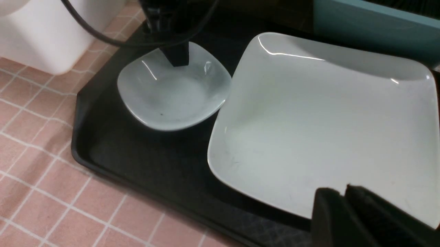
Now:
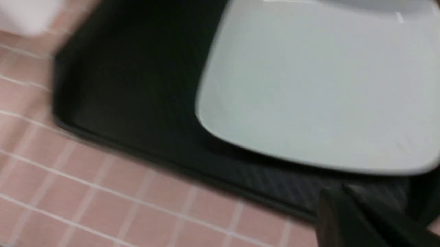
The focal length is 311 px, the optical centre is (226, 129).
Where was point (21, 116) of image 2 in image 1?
[41, 149]
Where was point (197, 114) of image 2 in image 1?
[207, 160]
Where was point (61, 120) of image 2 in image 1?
[79, 156]
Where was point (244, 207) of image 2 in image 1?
out of view
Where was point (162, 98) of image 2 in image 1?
[177, 142]
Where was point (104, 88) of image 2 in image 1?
[123, 128]
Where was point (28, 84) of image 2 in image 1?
[52, 119]
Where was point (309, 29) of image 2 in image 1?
[317, 88]
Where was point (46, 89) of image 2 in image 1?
[67, 125]
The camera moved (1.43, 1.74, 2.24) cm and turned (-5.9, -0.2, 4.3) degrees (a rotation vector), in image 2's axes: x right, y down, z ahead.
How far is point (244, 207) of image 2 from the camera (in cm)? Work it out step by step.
Same point in image 1: out of view, so can't triangulate
Estimated depth ≈ 30.9 cm
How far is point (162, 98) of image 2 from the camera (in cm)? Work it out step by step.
Same point in image 1: (177, 142)
Lens distortion: small
With the camera's turn undone = (177, 142) rotated by (5.9, 0.2, -4.3) degrees = (178, 114)
Disparity in x = 178 − 162 = 16 px
Pixels from centre = 178 − 226 = -48 px
Depth = (focal length × move right − pixels from centre × move ahead) / disparity = (311 × 1.43 − (-48) × 2.24) / 16 = (444.73 − (-107.52)) / 16 = 552.25 / 16 = 34.5 cm
